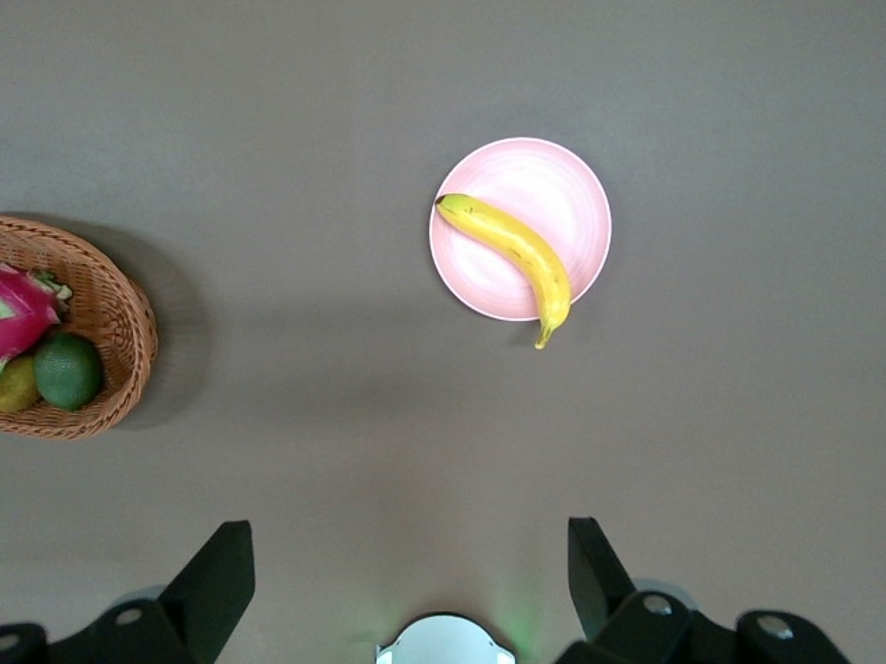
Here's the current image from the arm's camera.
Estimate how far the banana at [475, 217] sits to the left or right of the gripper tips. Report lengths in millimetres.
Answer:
Right 45 millimeters.
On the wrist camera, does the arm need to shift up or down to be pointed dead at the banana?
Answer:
Up.
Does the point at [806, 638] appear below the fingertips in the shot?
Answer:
Yes.
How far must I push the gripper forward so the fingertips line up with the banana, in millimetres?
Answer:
420 millimeters.
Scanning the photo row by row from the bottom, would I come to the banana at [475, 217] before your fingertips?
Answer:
No.
